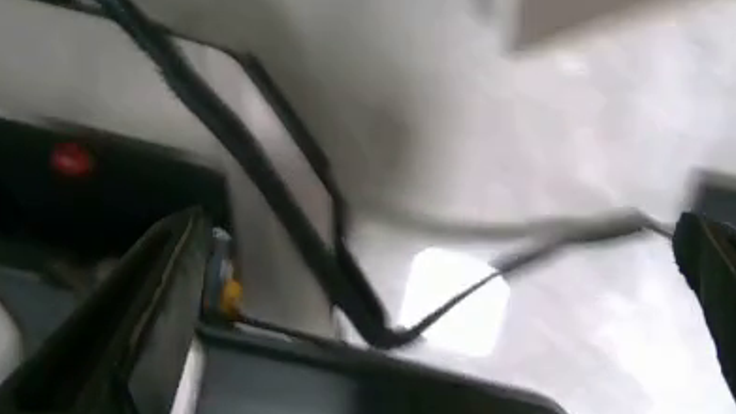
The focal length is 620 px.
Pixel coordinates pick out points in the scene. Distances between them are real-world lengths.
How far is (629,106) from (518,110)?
0.419 ft

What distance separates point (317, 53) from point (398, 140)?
0.438ft

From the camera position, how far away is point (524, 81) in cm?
70.9

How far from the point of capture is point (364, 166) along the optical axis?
74.0 cm

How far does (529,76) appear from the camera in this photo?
0.706 meters

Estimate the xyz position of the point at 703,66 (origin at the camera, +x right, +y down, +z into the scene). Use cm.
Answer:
(38.9, -16.2, 70.1)

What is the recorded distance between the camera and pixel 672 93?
0.711 m

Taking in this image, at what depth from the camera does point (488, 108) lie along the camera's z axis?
2.345 ft

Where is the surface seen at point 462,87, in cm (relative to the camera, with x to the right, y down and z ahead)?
(11.0, -13.6, 71.1)

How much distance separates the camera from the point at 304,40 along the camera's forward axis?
2.345ft

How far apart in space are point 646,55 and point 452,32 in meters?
0.224

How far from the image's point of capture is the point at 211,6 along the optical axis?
0.717m

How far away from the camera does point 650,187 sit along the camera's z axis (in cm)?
74.4

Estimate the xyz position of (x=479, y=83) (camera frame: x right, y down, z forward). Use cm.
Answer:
(12.9, -14.1, 71.1)

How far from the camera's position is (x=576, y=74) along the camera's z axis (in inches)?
27.47
